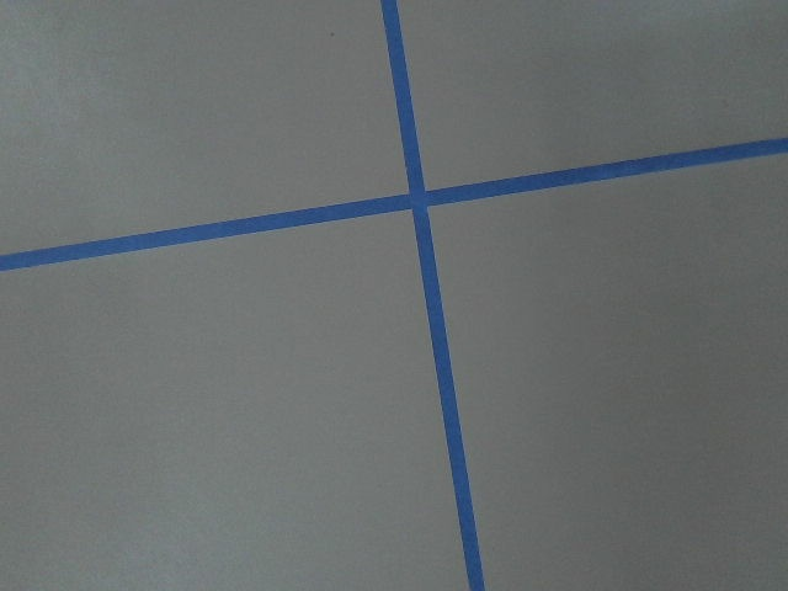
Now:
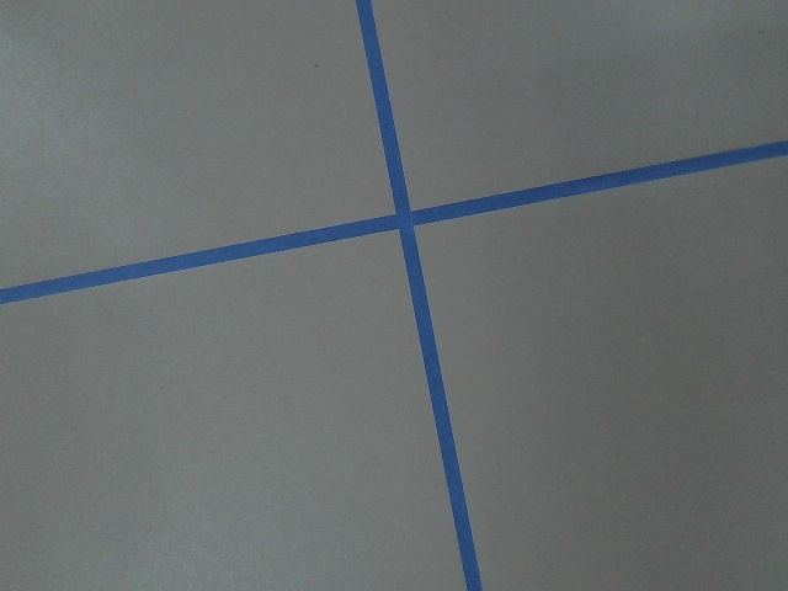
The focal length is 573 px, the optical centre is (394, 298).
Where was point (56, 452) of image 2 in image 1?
[47, 428]
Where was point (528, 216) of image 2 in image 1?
[546, 200]
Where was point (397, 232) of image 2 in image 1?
[409, 212]
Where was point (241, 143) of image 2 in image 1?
[250, 113]
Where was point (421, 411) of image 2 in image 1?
[428, 398]
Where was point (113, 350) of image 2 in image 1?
[110, 324]
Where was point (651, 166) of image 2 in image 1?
[675, 154]
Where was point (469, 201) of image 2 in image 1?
[486, 183]
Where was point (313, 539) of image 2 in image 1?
[312, 526]
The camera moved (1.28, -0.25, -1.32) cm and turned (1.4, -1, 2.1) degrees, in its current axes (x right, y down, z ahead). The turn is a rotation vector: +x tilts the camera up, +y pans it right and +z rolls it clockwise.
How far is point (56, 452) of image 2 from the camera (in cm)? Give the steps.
Same point in image 1: (47, 428)
Lens distortion: small
Without the rotation = (47, 428) rotated by (-1.4, 1, -2.1) degrees = (64, 454)
Shift in x = 64 - 56 = 8 px, too small to triangulate
Depth by eye ≈ 38.7 cm
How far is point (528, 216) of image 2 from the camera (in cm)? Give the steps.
Same point in image 1: (546, 200)
Lens distortion: small
Without the rotation = (546, 200) rotated by (-1.4, 1, -2.1) degrees = (553, 208)
Shift in x = 553 - 528 = 25 px
Pixels from centre = 553 - 394 = 159 px
Depth = (focal length * move right - pixels from centre * move ahead) / shift = (573 * 1.28 - 159 * (-1.32)) / 25 = (733.44 - (-209.88)) / 25 = 943.32 / 25 = 37.7 cm
